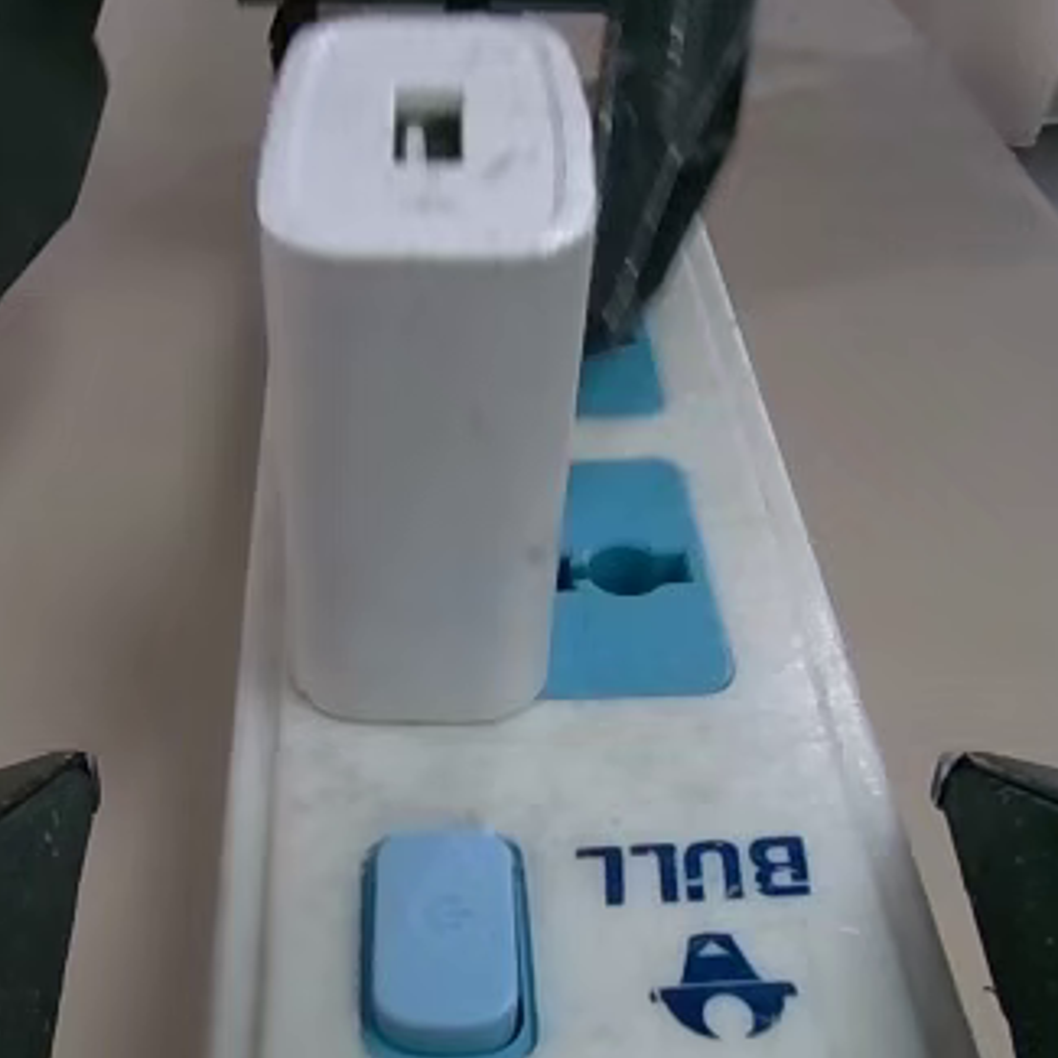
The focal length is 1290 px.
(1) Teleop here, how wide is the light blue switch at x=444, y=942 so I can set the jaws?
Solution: 1.2 centimeters
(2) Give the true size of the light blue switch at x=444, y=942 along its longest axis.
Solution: 1.7 centimeters
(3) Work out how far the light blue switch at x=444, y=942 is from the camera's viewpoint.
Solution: 9.3 centimeters
